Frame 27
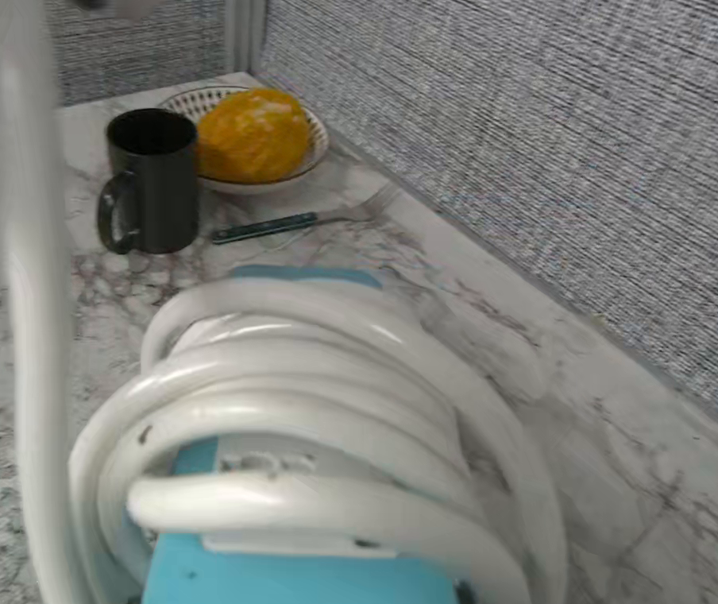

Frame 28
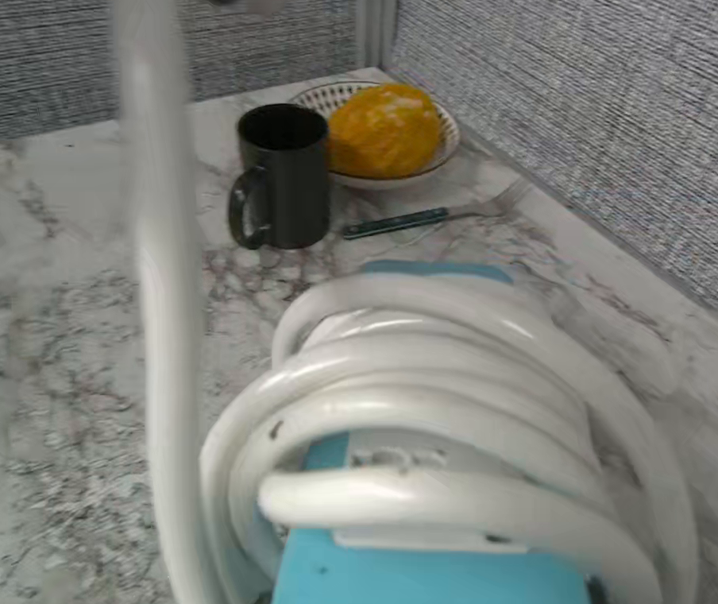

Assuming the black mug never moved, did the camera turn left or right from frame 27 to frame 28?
left
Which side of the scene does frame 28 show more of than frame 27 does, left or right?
left
